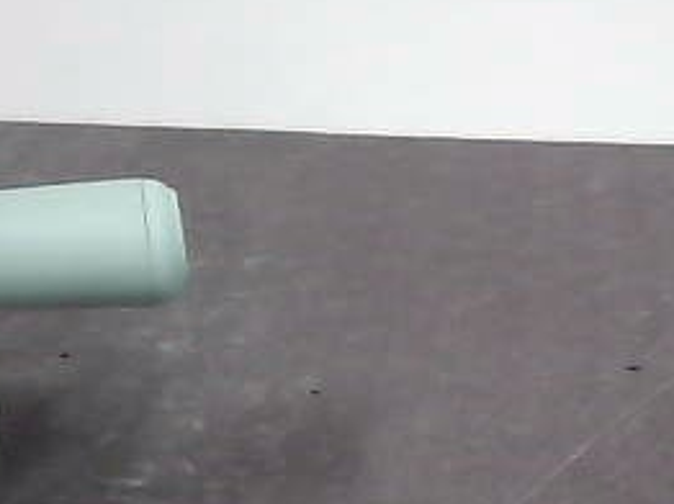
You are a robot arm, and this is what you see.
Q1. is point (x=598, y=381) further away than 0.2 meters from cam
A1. Yes.

